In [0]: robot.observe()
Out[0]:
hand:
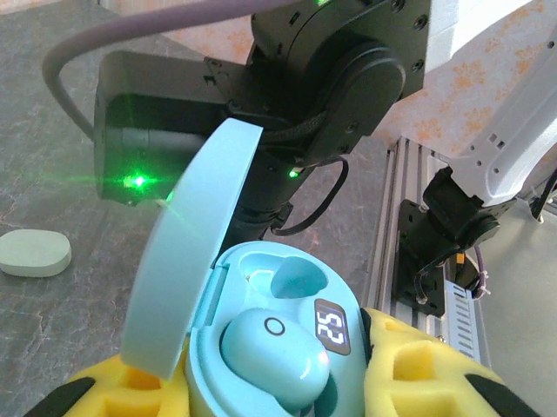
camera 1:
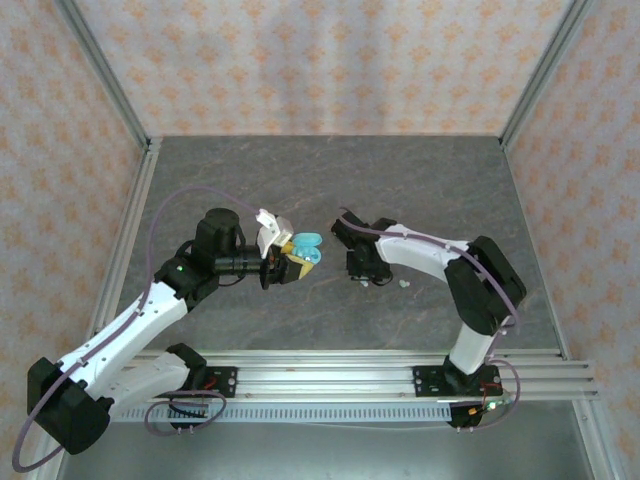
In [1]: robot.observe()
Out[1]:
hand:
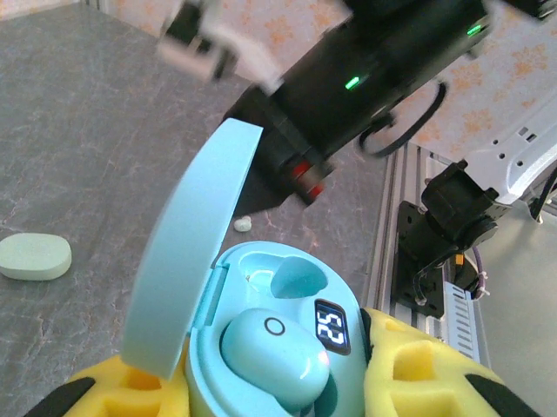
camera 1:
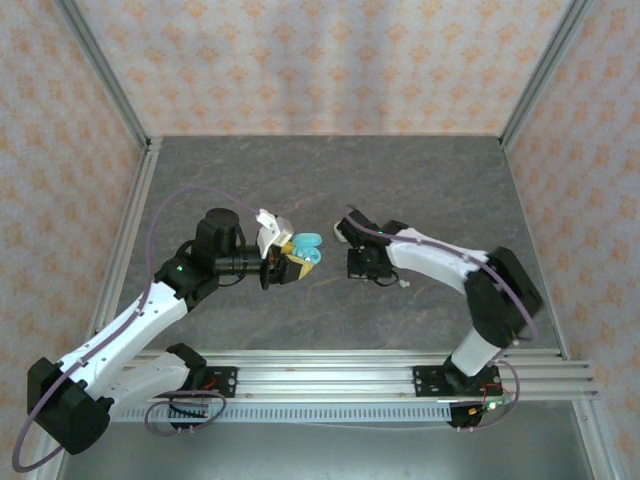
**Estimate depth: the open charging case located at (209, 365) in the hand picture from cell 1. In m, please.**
About 0.063 m

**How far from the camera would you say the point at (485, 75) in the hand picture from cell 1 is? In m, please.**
About 0.601 m

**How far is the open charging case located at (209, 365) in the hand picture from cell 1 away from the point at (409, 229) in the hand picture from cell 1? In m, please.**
About 0.473 m

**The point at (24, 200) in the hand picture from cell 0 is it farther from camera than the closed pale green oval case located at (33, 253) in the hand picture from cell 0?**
Yes

